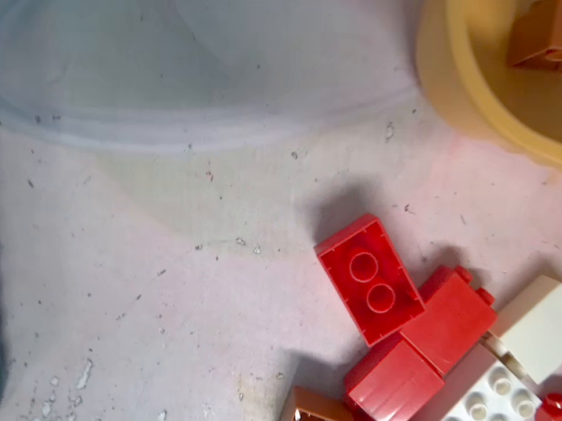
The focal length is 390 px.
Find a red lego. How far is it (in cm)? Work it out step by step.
Pixel: (358, 256)
Endpoints: (340, 296), (401, 261)
Size in pixels = sqrt((401 - 340)^2 + (296 - 261)^2) = 70 px
Physical size ≈ 3.2 cm
Depth = focal length * physical size / size in pixels = 390 * 3.2 / 70 = 17.8 cm
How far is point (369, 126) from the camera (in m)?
0.190
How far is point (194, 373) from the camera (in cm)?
20.6
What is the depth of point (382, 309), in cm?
17.8
